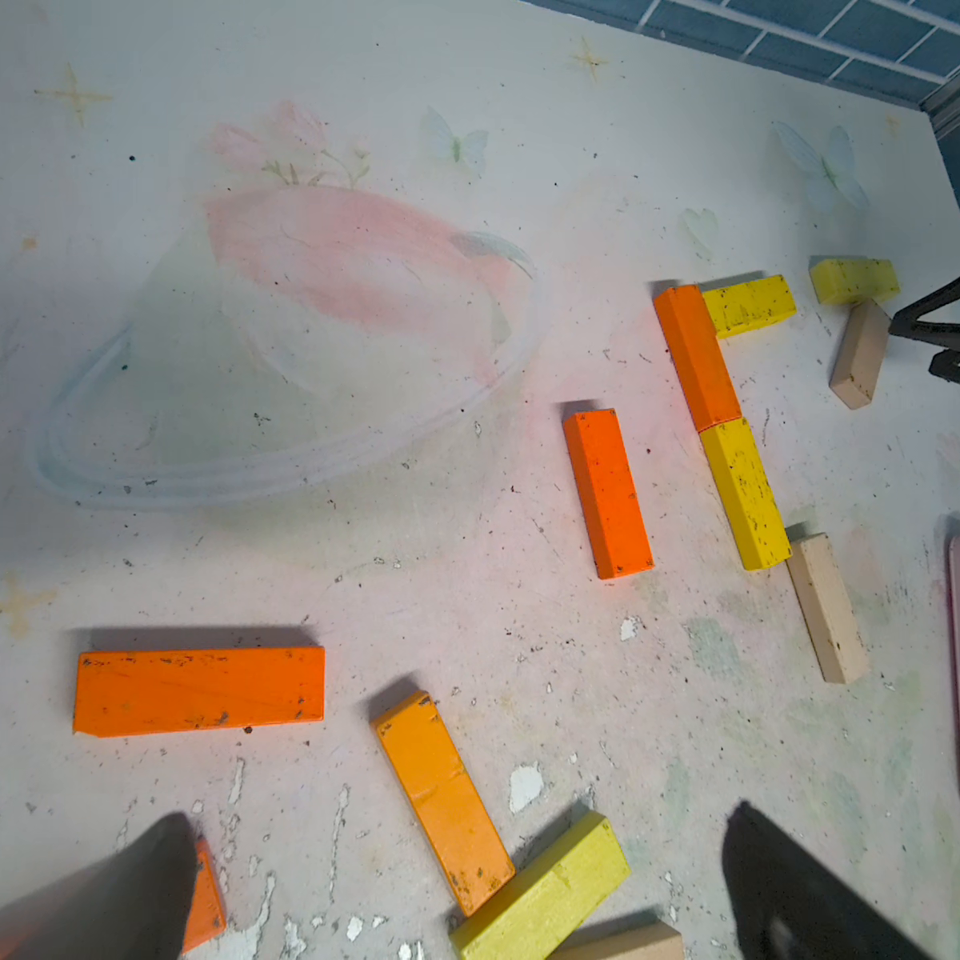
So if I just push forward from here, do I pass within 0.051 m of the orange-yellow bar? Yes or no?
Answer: no
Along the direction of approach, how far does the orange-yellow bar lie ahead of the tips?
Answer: about 0.096 m
